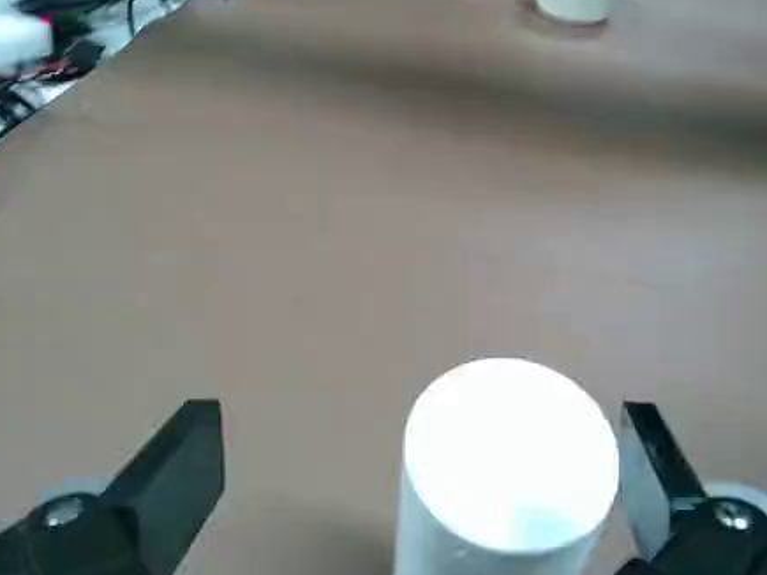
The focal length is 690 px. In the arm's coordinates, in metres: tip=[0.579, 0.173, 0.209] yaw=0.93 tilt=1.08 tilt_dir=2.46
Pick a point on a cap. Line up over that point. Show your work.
Cap: at (510, 462)
Going straight down, the gripper lands at: (421, 482)
Offset right in the image ≈ 0.023 m
Offset up in the image ≈ 0.007 m
Image right, in the arm's axes = (cos(yaw), sin(yaw)) = (cos(0.93), sin(0.93)) = (0.598, 0.802)
Image up, in the arm's axes = (-sin(yaw), cos(yaw)) = (-0.802, 0.598)
Move = offset right × image right + offset up × image up = 0.023 × (0.598, 0.802) + 0.007 × (-0.802, 0.598) = (0.008, 0.023) m
New position = tip + move = (0.579, 0.173) + (0.008, 0.023) = (0.587, 0.196) m
Distance to move = √(0.008² + 0.023²) = 0.024 m
Lined up before the move (within 0.02 m)? 0.024 ≥ 0.02, so no
